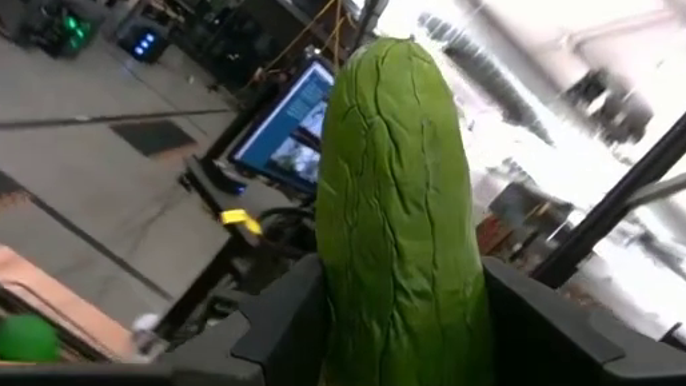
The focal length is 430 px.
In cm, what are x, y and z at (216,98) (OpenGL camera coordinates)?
(-175.6, 132.2, -613.2)

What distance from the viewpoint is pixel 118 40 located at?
5112mm

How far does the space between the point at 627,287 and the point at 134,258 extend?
4.630m

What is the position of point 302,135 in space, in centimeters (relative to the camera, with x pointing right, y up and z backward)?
(-13.7, 19.5, -148.7)

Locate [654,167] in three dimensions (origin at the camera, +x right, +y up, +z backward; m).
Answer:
(0.488, 0.040, -0.653)

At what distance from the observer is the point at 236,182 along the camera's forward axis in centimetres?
149.7

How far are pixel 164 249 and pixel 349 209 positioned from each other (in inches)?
118.61

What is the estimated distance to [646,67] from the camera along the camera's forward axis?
305.0cm

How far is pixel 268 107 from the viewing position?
1355 millimetres

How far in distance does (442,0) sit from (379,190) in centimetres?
459.4

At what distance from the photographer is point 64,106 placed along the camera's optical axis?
3.407 metres

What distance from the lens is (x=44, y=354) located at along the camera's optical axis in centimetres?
57.7

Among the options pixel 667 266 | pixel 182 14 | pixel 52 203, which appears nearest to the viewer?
pixel 52 203

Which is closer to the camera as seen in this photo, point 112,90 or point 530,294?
point 530,294

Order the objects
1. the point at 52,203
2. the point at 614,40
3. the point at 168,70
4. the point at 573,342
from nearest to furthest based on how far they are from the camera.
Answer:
the point at 573,342
the point at 52,203
the point at 614,40
the point at 168,70

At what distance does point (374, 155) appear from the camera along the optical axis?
0.293 ft

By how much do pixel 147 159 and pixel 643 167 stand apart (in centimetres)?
370.4

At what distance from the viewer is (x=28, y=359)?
560mm

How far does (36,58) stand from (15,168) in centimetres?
180.5

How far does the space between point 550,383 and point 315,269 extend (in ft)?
0.165

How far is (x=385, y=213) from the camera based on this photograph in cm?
8.7

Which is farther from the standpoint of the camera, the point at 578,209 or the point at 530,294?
the point at 578,209

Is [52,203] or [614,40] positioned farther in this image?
[614,40]
